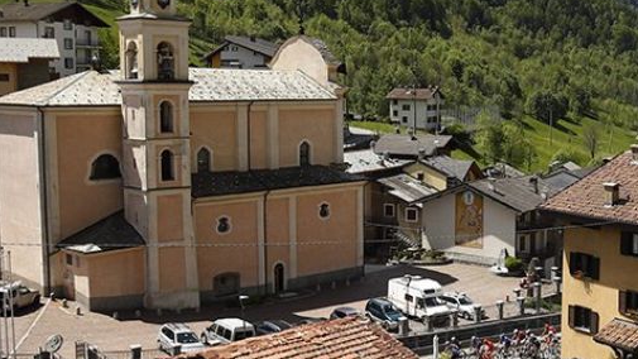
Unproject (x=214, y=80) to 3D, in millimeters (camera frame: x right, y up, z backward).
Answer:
(-5334, 5068, -47559)

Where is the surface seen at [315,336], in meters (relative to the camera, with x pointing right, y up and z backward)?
(-0.09, -3.76, -21.84)

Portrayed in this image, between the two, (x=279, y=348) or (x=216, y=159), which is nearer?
(x=279, y=348)

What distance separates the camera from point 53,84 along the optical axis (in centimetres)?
4514

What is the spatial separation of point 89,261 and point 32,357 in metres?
8.84

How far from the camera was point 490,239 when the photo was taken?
51.7 meters

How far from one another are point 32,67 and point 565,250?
5500 centimetres

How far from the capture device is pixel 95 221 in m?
43.6

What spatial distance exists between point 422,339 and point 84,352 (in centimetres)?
1244

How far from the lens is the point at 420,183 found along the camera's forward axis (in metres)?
59.6

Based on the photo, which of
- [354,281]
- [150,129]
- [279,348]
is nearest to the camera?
[279,348]

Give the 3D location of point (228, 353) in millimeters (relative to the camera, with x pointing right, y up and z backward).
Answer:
(-2033, -3902, -20656)

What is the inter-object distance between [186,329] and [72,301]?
9.51m

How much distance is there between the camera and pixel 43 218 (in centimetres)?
4270

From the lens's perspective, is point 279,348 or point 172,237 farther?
point 172,237

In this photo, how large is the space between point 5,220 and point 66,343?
1189cm

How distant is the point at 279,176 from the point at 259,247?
417cm

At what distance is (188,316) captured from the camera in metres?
41.5

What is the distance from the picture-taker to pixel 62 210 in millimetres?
42960

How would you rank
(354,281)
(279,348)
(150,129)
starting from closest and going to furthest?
1. (279,348)
2. (150,129)
3. (354,281)

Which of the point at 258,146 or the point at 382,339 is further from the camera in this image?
the point at 258,146

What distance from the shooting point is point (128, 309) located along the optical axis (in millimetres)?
41651

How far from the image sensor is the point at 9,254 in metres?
44.3
